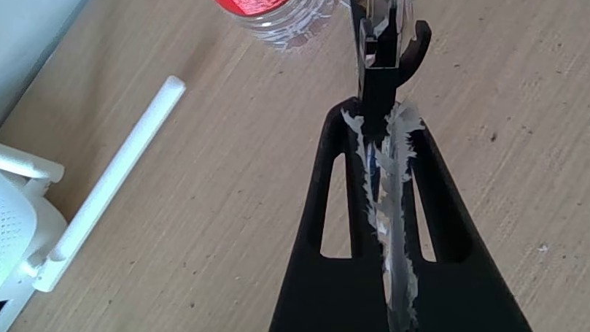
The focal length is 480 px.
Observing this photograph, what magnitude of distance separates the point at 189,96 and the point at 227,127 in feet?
0.13

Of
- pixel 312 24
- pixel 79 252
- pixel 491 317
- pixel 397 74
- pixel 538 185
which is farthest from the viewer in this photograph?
pixel 79 252

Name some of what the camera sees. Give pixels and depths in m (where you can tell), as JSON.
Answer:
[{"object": "ethernet cable", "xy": [384, 24]}, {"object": "flat-lying antenna", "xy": [109, 181], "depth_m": 0.336}]

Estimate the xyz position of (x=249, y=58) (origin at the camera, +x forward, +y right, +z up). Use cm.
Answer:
(33.4, -3.1, 7.6)

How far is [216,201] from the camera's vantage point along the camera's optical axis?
12.84 inches

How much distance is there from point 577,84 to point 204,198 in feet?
0.81

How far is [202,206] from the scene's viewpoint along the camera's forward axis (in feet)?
1.08

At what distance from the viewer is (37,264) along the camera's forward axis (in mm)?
343

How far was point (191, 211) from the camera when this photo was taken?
0.33 metres

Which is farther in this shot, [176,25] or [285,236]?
[176,25]

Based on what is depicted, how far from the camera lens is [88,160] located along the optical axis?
0.37 metres

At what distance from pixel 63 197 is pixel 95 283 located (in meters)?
0.07

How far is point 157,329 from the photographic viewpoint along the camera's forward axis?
0.33 m

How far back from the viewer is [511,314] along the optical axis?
0.239 feet

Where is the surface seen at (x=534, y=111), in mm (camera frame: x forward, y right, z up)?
(263, 140, 32)

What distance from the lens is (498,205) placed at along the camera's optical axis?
26.4cm

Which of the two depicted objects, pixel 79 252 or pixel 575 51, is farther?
pixel 79 252
